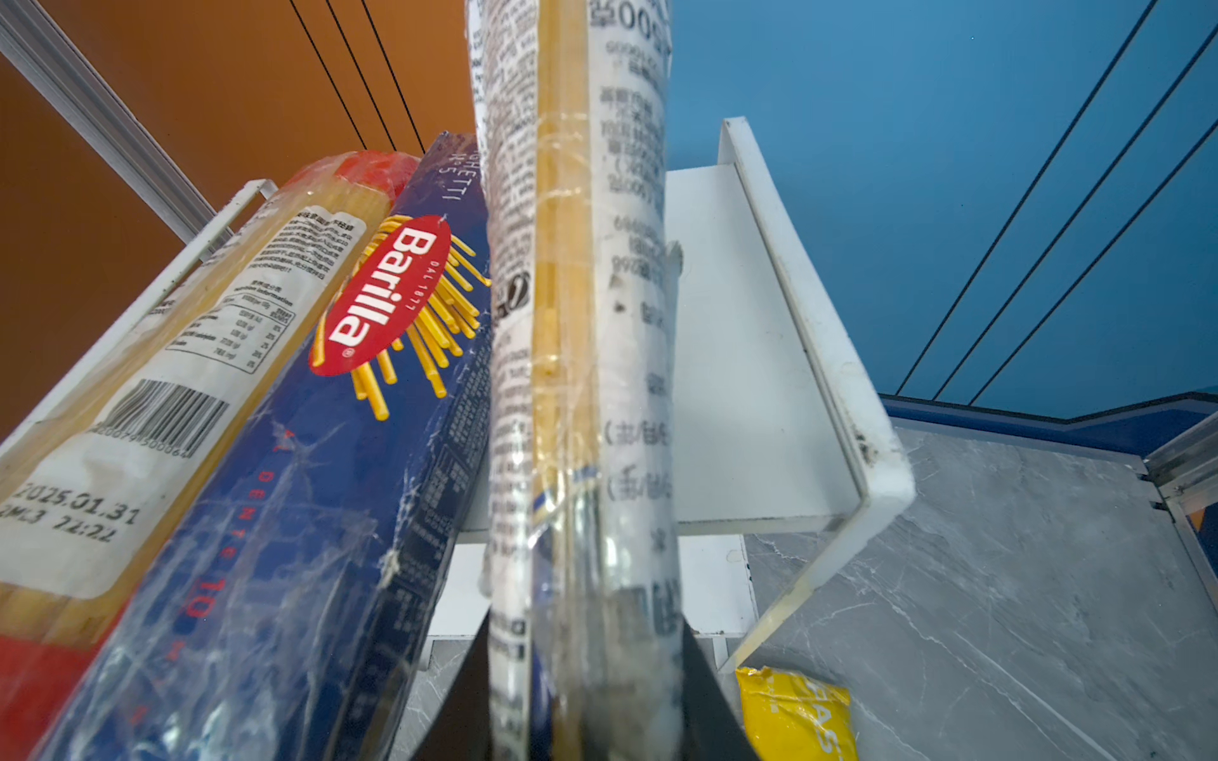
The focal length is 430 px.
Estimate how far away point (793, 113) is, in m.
0.327
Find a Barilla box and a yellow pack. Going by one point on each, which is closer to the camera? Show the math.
Barilla box: pixel (260, 656), depth ≈ 8.3 cm
Yellow pack: pixel (797, 711), depth ≈ 33.7 cm
Comparison: 8.3 < 33.7
Closer to the camera: Barilla box
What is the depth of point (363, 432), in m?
0.114
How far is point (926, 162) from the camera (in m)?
0.325
